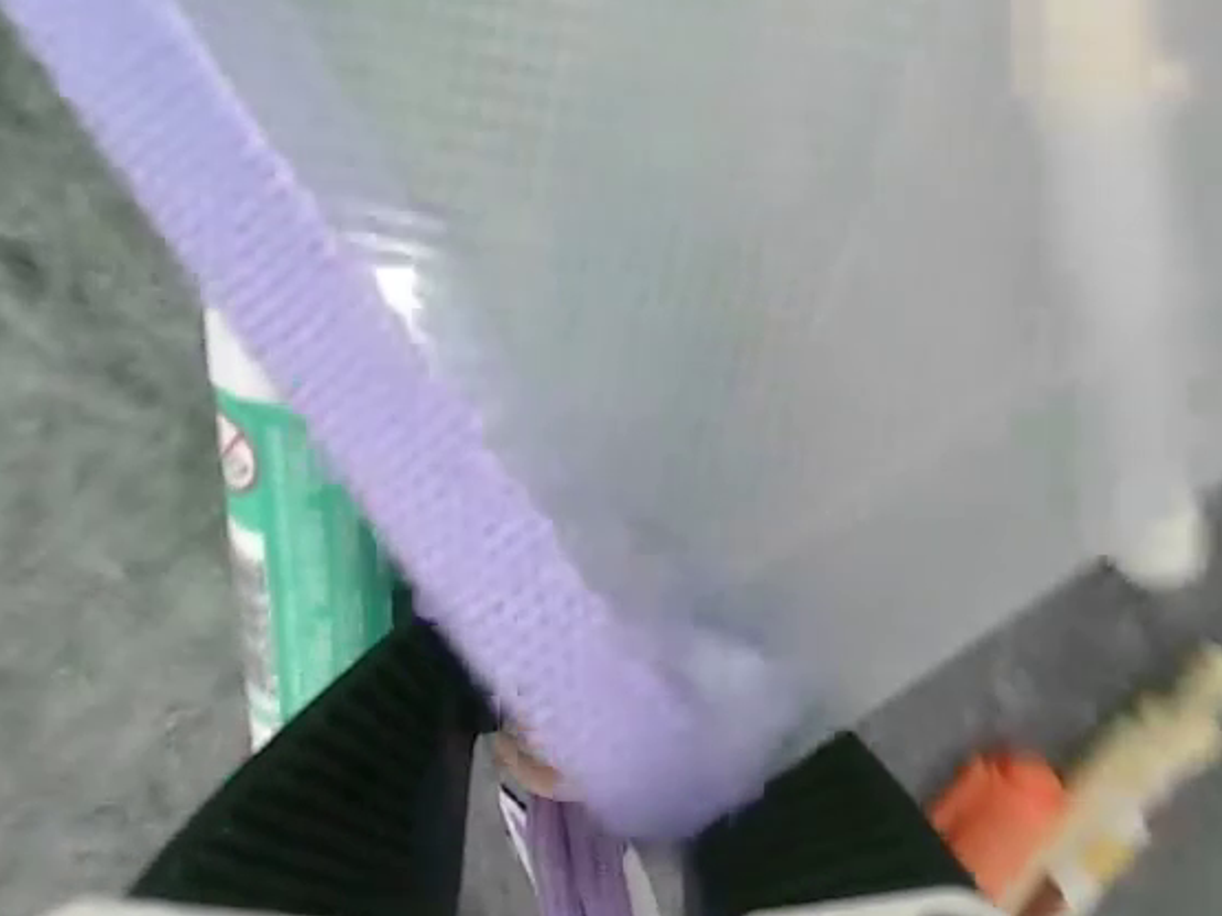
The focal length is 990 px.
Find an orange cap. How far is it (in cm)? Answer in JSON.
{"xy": [998, 815], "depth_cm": 15.6}
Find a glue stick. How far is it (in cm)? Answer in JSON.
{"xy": [282, 562], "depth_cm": 12.1}
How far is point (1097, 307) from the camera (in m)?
0.130
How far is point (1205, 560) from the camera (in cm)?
14.8
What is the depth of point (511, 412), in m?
0.131
